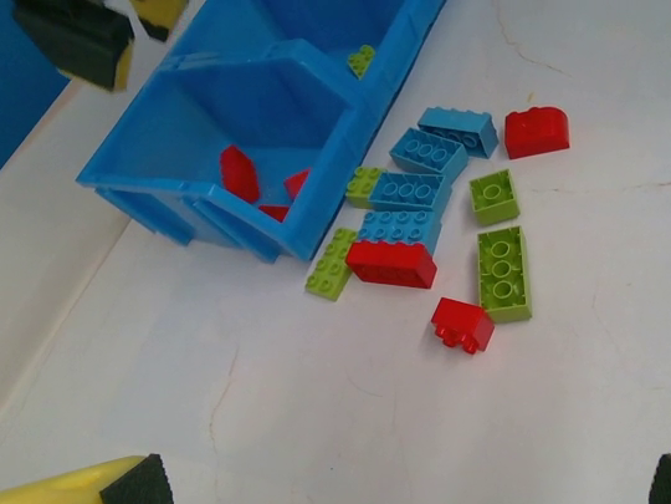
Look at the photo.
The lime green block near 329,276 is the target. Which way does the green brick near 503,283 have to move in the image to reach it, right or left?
left
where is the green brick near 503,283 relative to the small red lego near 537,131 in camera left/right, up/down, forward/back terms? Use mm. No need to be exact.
37 left, then 119 down, then 51 back
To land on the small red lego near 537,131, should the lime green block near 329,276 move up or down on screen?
up
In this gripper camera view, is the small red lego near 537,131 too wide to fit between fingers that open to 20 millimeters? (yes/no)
yes
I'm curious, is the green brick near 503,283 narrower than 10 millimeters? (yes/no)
no
